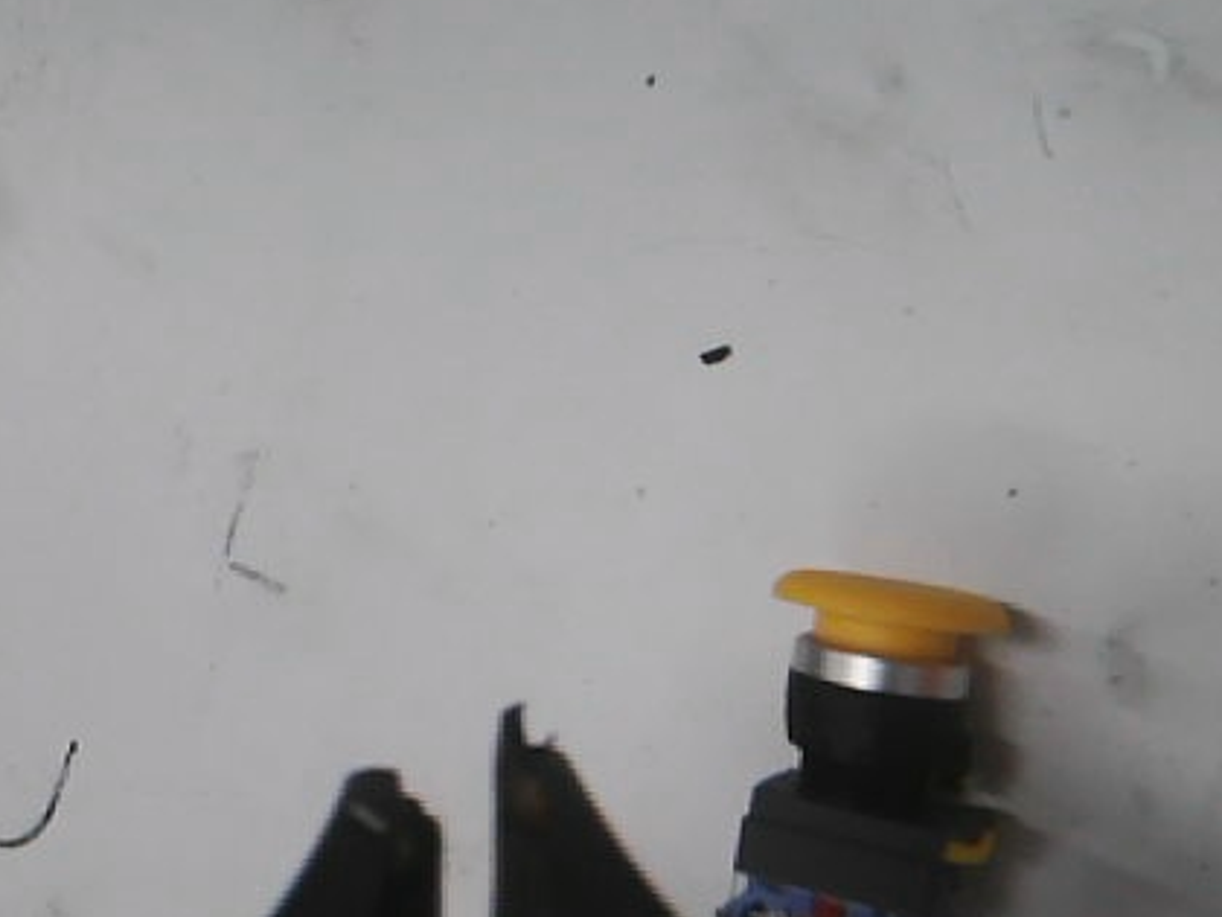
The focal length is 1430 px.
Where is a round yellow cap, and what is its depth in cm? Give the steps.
Position in the image: (880, 615)
Edges: (802, 604), (994, 634)
Size in pixels = √((994 − 802)² + (634 − 604)²) = 194 px
Actual size ≈ 3.1 cm
Depth = focal length × actual size / size in pixels = 1430 × 3.1 / 194 = 22.9 cm
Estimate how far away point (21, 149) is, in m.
0.376
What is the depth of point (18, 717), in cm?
35.6
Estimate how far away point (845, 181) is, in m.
0.276
